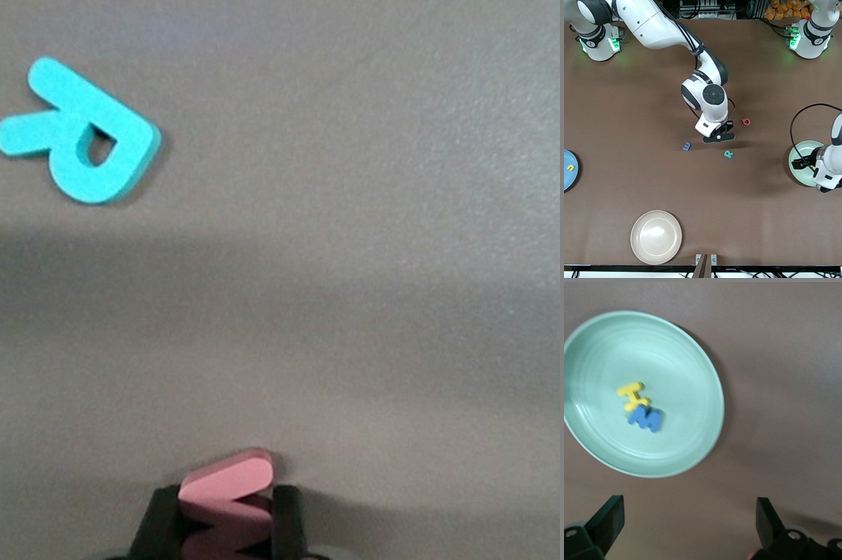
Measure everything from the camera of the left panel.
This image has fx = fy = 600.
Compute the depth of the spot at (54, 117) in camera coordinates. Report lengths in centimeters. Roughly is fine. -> About 14 cm.
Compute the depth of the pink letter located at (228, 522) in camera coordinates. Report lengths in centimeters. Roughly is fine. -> About 14 cm.
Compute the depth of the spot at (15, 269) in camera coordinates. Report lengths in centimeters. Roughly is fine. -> About 15 cm.
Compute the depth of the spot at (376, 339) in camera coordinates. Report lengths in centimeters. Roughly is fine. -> About 15 cm.
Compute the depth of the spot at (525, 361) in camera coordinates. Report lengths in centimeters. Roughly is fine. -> About 15 cm.
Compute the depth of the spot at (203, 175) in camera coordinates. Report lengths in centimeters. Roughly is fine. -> About 15 cm.
